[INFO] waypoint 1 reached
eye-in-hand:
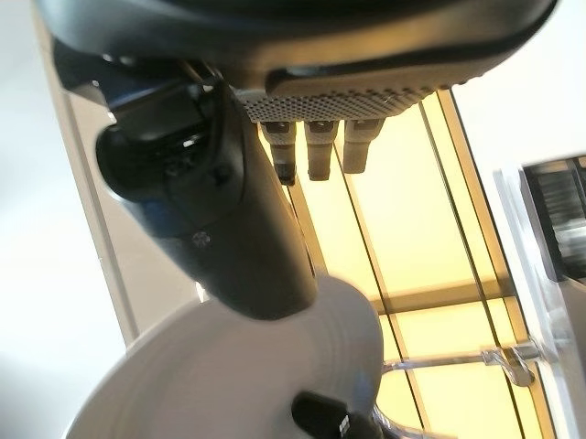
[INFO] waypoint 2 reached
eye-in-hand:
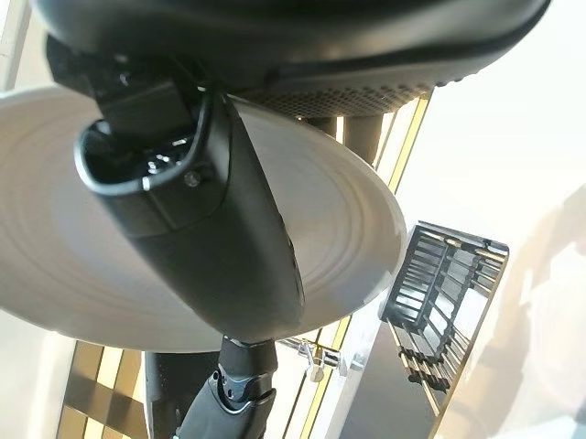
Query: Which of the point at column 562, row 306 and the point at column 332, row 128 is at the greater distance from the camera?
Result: point at column 562, row 306
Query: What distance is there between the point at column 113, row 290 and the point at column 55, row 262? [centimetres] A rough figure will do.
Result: 3
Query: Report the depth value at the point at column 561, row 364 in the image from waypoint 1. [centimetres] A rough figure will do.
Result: 48
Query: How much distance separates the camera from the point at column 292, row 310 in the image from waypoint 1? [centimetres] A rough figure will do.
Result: 9
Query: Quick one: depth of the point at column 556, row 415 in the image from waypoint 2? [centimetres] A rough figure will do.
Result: 16
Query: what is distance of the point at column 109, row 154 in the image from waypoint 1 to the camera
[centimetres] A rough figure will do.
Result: 6
